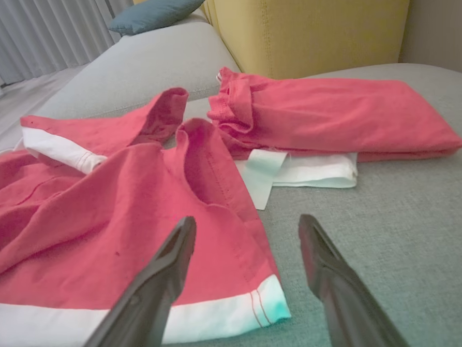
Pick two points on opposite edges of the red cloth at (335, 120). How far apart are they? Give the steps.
True size ≈ 19.5 cm
Edge pixels: (209, 111), (452, 129)
Apparent size = √((452 - 209)² + (129 - 111)²) = 244 px
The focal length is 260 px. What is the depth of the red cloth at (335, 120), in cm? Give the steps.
Distance = focal length × true size / apparent size = 260 × 19.5 / 244 = 20.8 cm
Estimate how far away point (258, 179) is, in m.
0.198
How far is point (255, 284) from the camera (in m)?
0.141
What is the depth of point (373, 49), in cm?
50.5
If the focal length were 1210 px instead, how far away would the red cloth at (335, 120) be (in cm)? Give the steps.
Distance = focal length × true size / apparent size = 1210 × 19.5 / 244 = 96.7 cm
